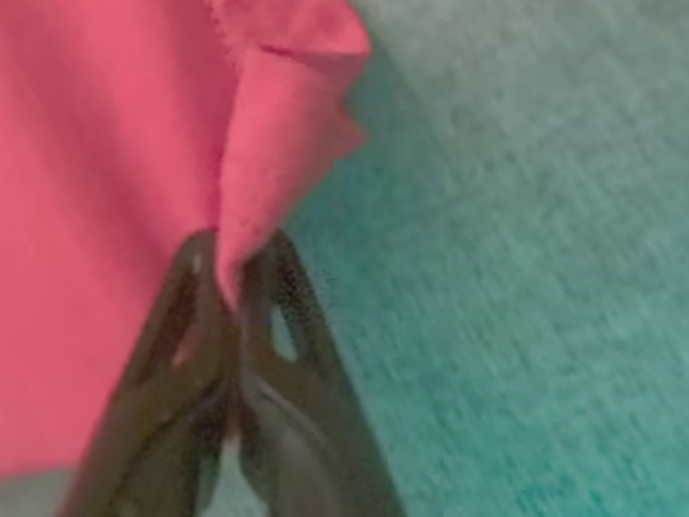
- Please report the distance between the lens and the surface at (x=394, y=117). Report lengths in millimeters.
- 116 millimetres
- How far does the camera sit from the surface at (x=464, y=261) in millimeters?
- 113 millimetres
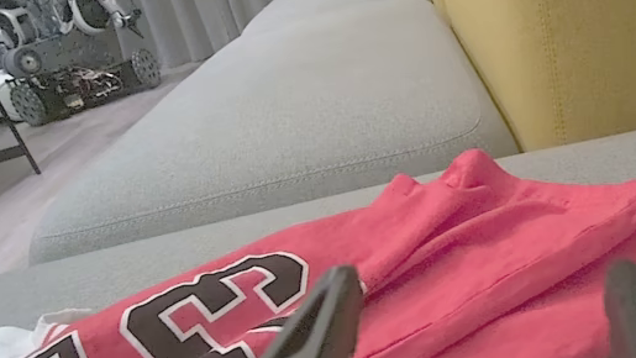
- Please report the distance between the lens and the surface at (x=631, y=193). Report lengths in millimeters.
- 264 millimetres
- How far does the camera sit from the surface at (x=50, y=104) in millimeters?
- 3316 millimetres
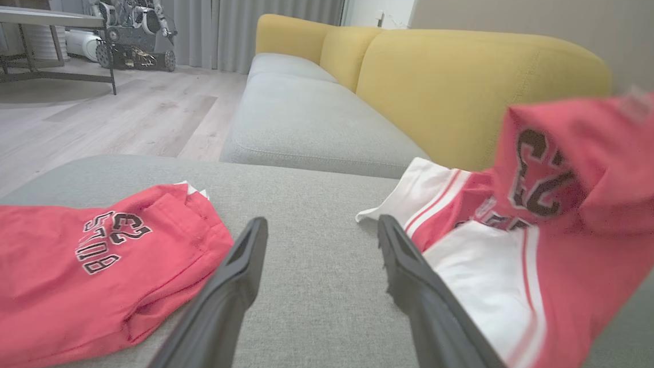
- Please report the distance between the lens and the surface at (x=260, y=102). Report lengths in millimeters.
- 894 millimetres
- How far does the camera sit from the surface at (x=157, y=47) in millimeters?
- 2784 millimetres
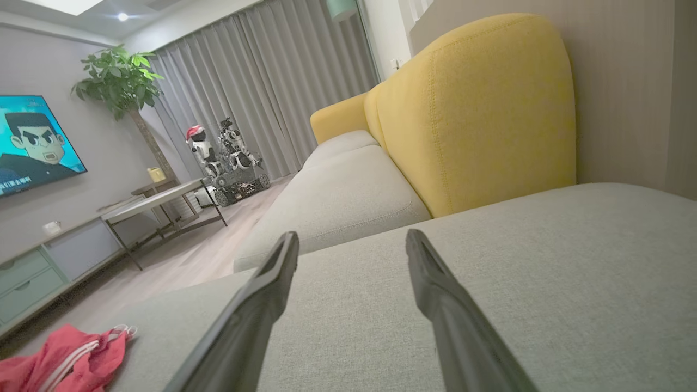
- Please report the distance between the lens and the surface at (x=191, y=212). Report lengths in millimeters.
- 3141 millimetres
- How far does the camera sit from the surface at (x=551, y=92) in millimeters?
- 498 millimetres
